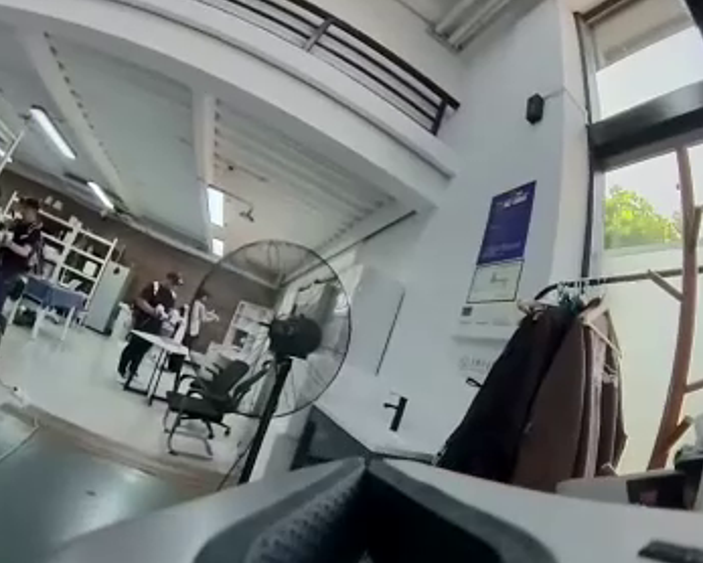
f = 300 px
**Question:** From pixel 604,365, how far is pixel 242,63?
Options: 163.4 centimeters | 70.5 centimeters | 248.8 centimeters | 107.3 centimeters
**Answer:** 248.8 centimeters

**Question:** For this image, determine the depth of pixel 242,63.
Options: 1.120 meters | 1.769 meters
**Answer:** 1.769 meters

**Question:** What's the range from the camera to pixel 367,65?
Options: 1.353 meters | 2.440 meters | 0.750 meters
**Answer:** 2.440 meters

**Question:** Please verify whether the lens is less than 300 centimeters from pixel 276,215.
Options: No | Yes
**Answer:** No

